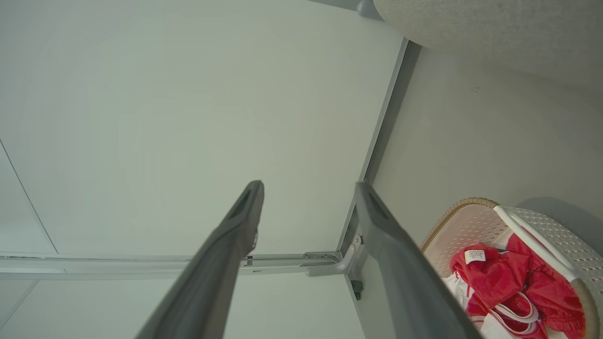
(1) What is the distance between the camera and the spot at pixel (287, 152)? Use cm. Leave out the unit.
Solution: 80.0
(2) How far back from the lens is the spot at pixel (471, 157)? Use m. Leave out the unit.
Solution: 0.518
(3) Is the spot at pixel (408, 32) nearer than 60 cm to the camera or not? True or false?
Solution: true
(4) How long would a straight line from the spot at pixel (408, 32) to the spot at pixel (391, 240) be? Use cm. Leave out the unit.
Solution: 35.4
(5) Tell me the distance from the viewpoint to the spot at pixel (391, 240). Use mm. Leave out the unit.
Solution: 78
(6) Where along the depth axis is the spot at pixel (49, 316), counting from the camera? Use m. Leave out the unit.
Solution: 0.659
